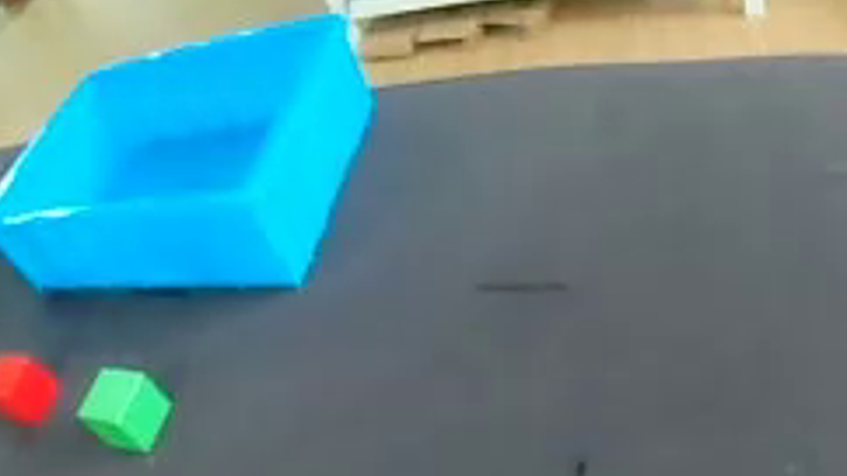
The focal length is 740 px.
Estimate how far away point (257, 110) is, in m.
0.51
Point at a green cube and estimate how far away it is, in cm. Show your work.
Pixel: (120, 404)
Edges: (89, 388), (162, 430)
Size in the image = √((162 − 89)² + (430 − 388)²) = 84 px
True size ≈ 4.3 cm
Distance from the camera = focal length × true size ÷ size in the image = 740 × 4.3 ÷ 84 = 37.9 cm
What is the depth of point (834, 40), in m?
1.36
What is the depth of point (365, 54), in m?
1.98
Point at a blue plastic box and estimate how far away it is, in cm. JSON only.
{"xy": [187, 166], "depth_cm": 52.8}
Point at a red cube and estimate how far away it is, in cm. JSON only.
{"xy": [22, 390], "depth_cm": 40.1}
